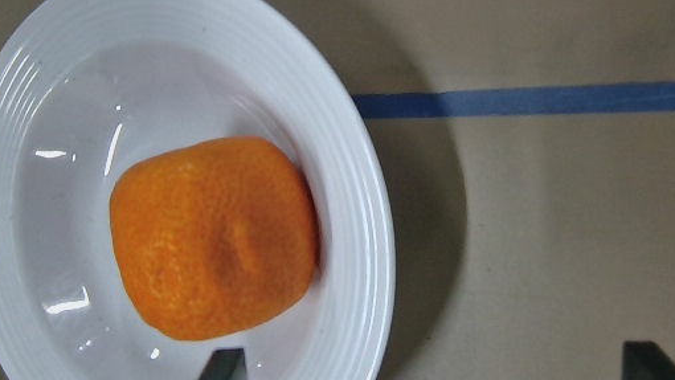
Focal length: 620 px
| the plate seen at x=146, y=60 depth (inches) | 10.2 |
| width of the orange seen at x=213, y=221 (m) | 0.069 |
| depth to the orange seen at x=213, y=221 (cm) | 19.8 |
